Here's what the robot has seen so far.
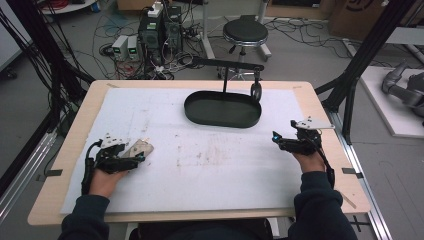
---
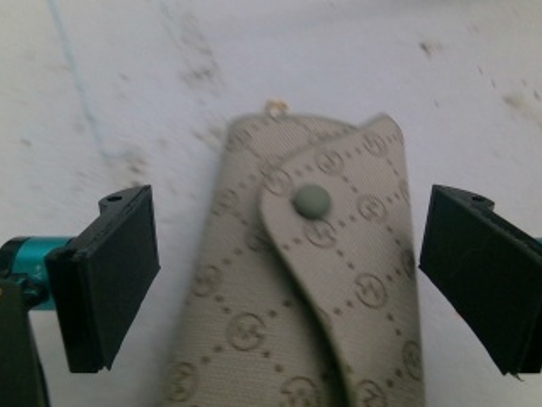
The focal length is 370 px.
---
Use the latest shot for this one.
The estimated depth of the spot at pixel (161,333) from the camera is 0.109 m.
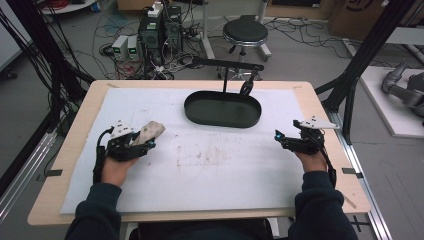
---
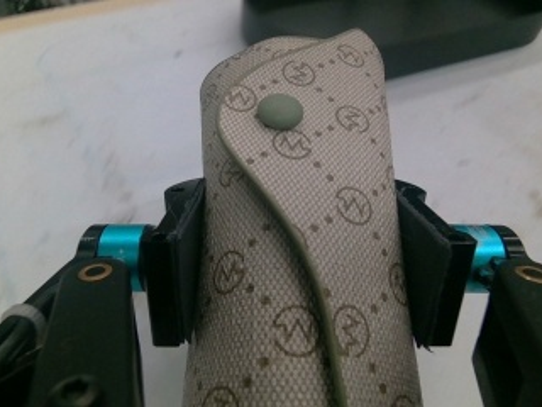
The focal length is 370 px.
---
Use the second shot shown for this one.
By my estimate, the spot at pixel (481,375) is 0.113 m from the camera.
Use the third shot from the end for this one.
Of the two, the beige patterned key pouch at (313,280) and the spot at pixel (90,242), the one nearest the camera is the spot at pixel (90,242).
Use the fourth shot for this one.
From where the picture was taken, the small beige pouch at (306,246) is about 0.079 m away.
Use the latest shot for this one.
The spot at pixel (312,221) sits 0.082 m from the camera.
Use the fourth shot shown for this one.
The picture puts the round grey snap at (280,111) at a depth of 0.092 m.
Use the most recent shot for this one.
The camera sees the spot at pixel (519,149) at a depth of 0.237 m.
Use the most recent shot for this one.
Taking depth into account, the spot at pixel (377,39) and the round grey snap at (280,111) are 0.267 m apart.
